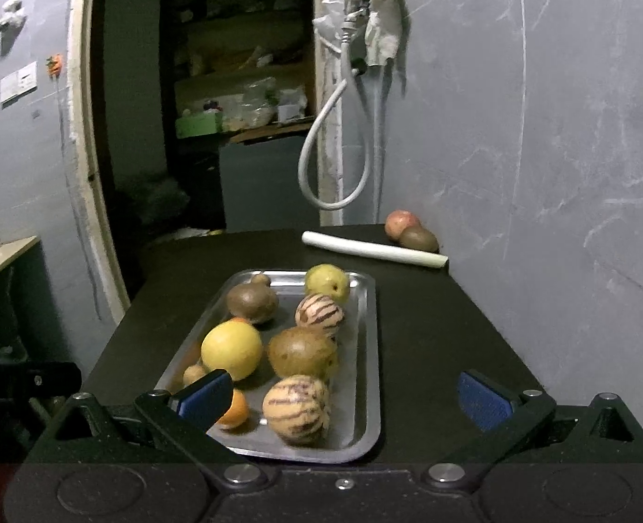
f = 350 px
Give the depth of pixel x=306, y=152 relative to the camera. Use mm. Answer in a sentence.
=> From where the picture was taken, pixel x=306, y=152 is about 769 mm away.
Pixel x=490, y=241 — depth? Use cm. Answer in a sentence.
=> The z-distance from the camera to pixel x=490, y=241 is 38.7 cm.
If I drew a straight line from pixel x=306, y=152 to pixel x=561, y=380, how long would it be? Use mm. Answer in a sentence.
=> The direct distance between pixel x=306, y=152 and pixel x=561, y=380 works out to 677 mm.
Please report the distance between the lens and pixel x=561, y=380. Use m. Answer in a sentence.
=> The z-distance from the camera to pixel x=561, y=380 is 0.255 m.
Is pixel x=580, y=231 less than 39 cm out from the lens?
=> yes
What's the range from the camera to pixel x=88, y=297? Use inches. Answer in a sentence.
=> The estimated depth of pixel x=88, y=297 from the camera is 38.3 in.
